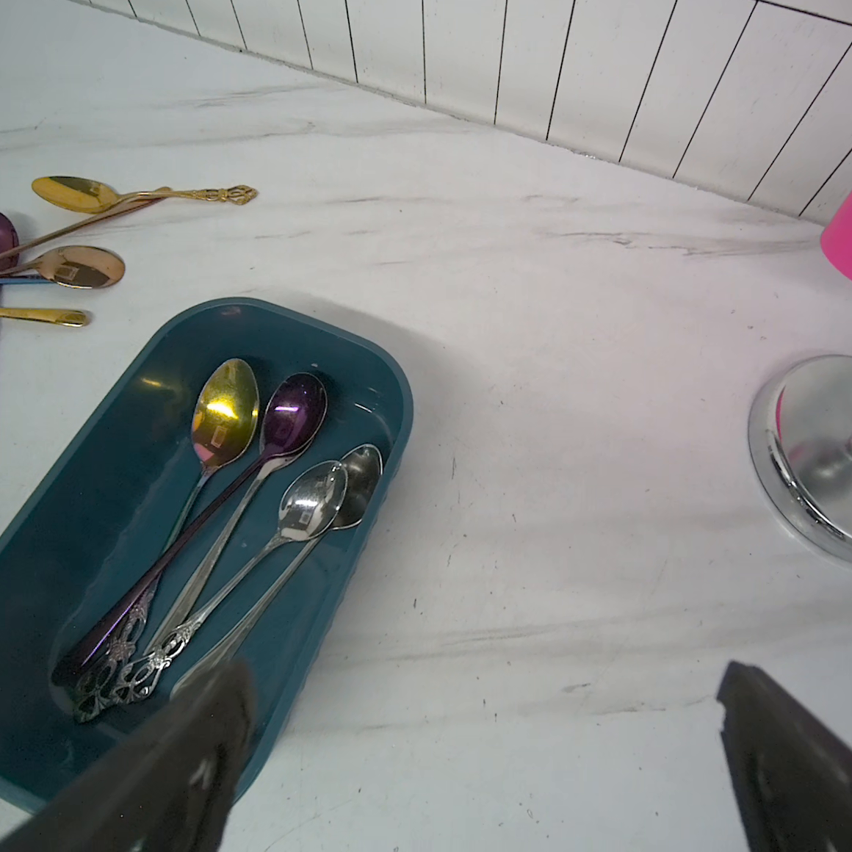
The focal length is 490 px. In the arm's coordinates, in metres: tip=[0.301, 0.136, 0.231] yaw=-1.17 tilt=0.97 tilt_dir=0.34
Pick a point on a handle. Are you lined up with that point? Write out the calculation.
Handle: at (42, 314)
Where the gripper would land if it went straight down: (454, 699)
Offset right in the image ≈ -0.312 m
Offset up in the image ≈ 0.229 m
Image right, in the arm's axes = (cos(yaw), sin(yaw)) = (cos(-1.17), sin(-1.17)) = (0.390, -0.921)
Image up, in the arm's axes = (-sin(yaw), cos(yaw)) = (0.921, 0.390)
Move = offset right × image right + offset up × image up = -0.312 × (0.390, -0.921) + 0.229 × (0.921, 0.390) = (0.089, 0.377) m
Target = tip + move = (0.301, 0.136) + (0.089, 0.377) = (0.390, 0.513) m
Length of the move = √(0.089² + 0.377²) = 0.387 m
Lined up (within 0.02 m)? 0.387 ≥ 0.02, so no
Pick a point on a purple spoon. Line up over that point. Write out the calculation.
Purple spoon: at (296, 409)
Where the gripper would land if it went straight down: (454, 699)
Offset right in the image ≈ -0.109 m
Offset up in the image ≈ 0.153 m
Image right, in the arm's axes = (cos(yaw), sin(yaw)) = (cos(-1.17), sin(-1.17)) = (0.390, -0.921)
Image up, in the arm's axes = (-sin(yaw), cos(yaw)) = (0.921, 0.390)
Move = offset right × image right + offset up × image up = -0.109 × (0.390, -0.921) + 0.153 × (0.921, 0.390) = (0.098, 0.160) m
Target = tip + move = (0.301, 0.136) + (0.098, 0.160) = (0.399, 0.296) m
Length of the move = √(0.098² + 0.160²) = 0.188 m
Already lined up (within 0.02 m)? 0.188 ≥ 0.02, so no
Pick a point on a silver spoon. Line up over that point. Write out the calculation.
Silver spoon: at (360, 461)
Where the gripper would land if it went straight down: (454, 699)
Offset right in the image ≈ -0.065 m
Offset up in the image ≈ 0.123 m
Image right, in the arm's axes = (cos(yaw), sin(yaw)) = (cos(-1.17), sin(-1.17)) = (0.390, -0.921)
Image up, in the arm's axes = (-sin(yaw), cos(yaw)) = (0.921, 0.390)
Move = offset right × image right + offset up × image up = -0.065 × (0.390, -0.921) + 0.123 × (0.921, 0.390) = (0.088, 0.108) m
Target = tip + move = (0.301, 0.136) + (0.088, 0.108) = (0.389, 0.244) m
Length of the move = √(0.088² + 0.108²) = 0.139 m
Already lined up (within 0.02 m)? 0.139 ≥ 0.02, so no
